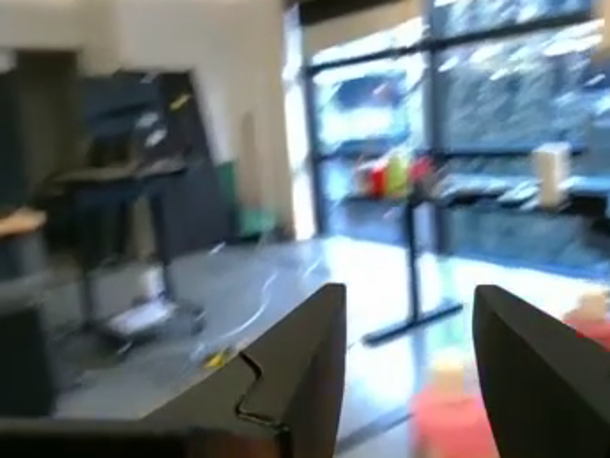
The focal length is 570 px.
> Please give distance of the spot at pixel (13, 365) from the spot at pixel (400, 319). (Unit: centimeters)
About 189 centimetres
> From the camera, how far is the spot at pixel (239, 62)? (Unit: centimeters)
About 487 centimetres
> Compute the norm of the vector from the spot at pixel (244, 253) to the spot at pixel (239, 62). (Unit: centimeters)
About 164 centimetres
